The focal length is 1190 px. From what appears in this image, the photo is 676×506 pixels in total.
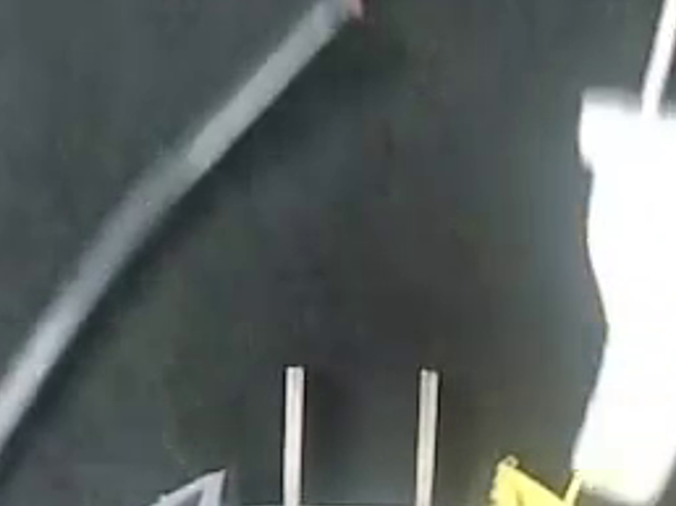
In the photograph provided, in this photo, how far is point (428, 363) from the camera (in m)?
0.11

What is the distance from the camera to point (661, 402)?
11.1 cm

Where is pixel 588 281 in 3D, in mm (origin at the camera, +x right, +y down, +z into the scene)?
(24, 3, 112)

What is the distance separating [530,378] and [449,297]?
0.44 inches

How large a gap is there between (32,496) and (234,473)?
2.0 centimetres

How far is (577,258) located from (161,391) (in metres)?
0.04

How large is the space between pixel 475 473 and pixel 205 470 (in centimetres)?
2.7

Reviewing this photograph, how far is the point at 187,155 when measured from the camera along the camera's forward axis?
4.33 inches

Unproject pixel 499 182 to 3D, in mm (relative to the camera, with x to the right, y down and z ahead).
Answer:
(15, -7, 112)

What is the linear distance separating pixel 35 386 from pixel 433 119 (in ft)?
0.15

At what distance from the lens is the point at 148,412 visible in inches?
4.55

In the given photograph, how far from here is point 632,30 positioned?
0.11 metres

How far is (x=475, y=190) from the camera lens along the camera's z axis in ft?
0.37

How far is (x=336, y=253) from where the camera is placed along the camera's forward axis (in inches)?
4.46

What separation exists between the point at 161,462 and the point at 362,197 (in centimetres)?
3.2

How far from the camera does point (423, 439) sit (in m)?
0.11

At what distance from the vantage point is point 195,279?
4.50 inches

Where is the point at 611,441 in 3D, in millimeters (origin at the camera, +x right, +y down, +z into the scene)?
(26, 18, 113)
